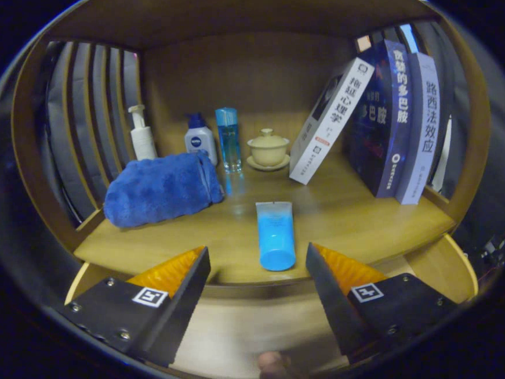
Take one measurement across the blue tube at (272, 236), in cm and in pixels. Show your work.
True size: about 3.5 cm
Edges: (258, 237), (294, 235)
Size in the image = sqrt((294 - 258)^2 + (237 - 235)^2) = 36 px
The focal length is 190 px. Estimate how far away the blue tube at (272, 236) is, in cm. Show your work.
Distance = focal length * true size / size in the image = 190 * 3.5 / 36 = 18.5 cm
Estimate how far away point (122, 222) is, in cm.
20.4
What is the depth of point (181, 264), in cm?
11.2
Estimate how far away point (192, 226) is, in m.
0.24
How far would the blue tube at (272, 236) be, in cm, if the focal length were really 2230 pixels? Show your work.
Distance = focal length * true size / size in the image = 2230 * 3.5 / 36 = 216.8 cm
